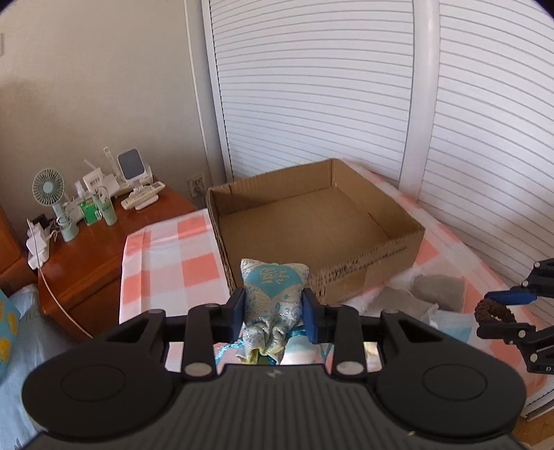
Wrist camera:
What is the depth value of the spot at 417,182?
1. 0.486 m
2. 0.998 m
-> 1. 0.486 m
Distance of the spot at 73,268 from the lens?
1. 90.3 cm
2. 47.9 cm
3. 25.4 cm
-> 2. 47.9 cm
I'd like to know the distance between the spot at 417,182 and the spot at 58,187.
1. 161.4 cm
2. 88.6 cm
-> 2. 88.6 cm
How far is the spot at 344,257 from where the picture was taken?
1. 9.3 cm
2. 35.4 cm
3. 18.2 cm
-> 2. 35.4 cm
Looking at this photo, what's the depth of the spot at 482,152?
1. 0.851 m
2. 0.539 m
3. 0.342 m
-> 3. 0.342 m
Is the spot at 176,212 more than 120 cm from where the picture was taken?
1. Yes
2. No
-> 2. No
